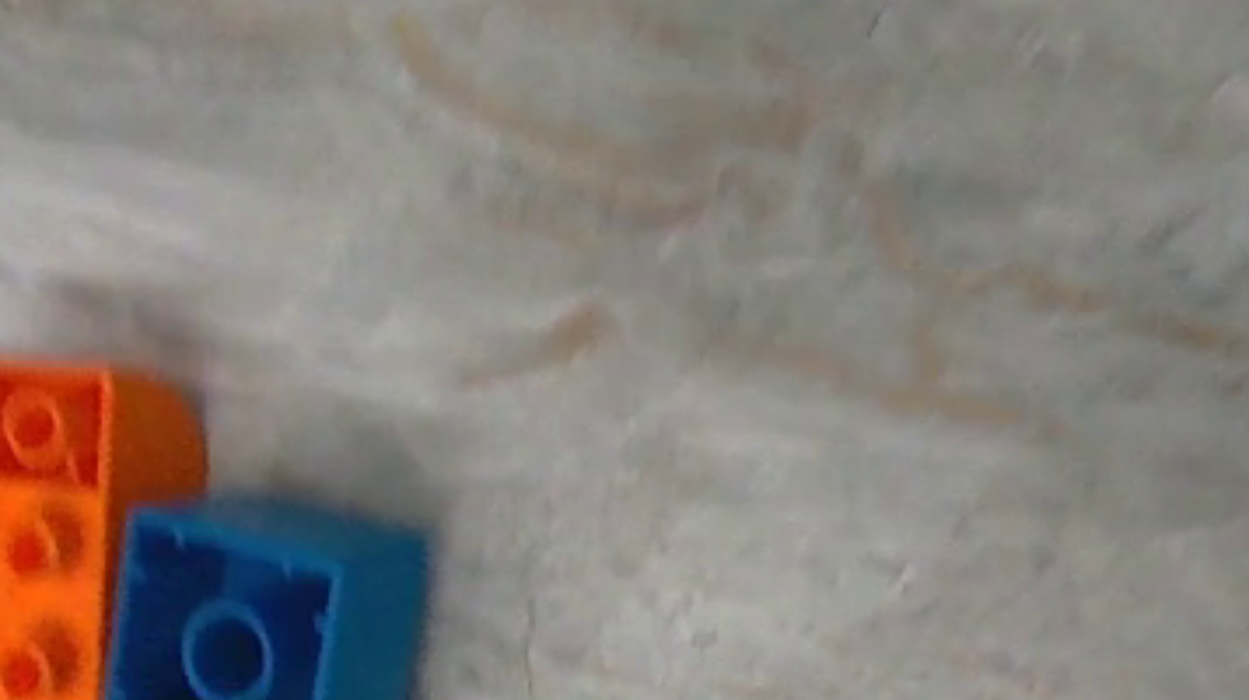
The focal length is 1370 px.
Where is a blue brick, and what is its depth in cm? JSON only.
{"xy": [271, 617], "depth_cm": 16.8}
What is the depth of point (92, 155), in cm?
20.1
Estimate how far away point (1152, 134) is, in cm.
16.0
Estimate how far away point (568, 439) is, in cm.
18.0
